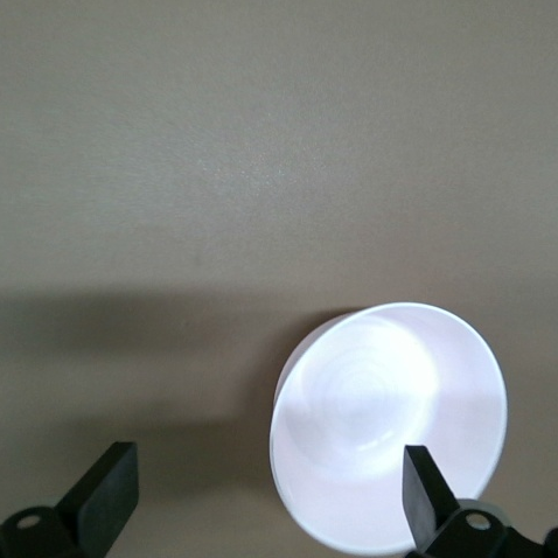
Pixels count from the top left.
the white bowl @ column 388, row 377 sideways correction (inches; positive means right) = 2.3
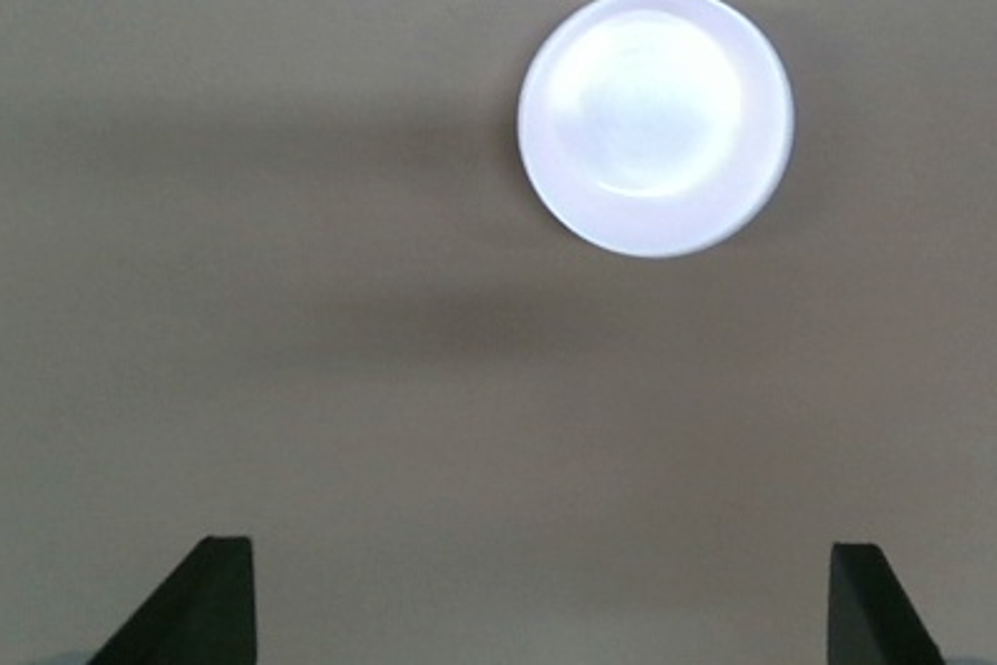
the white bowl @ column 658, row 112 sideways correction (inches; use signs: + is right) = 1.3
